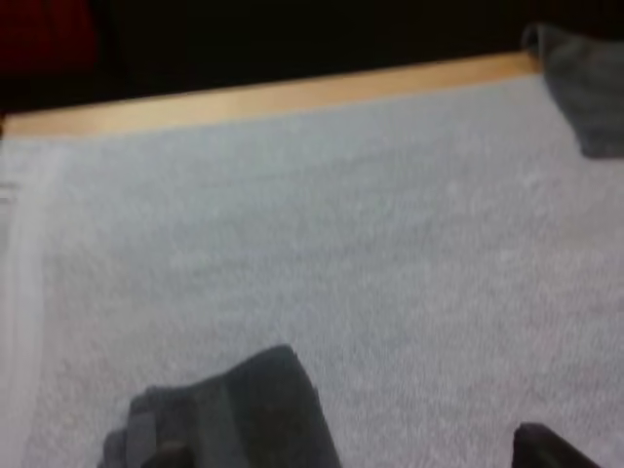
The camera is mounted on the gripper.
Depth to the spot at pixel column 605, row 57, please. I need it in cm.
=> Around 61.9cm.
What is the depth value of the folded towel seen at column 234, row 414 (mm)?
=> Looks like 408mm.
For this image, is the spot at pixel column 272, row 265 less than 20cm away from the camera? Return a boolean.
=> False
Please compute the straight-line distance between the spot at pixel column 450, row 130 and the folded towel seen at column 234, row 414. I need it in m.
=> Roughly 0.321m in a straight line.
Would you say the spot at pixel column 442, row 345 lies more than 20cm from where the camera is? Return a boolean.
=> True
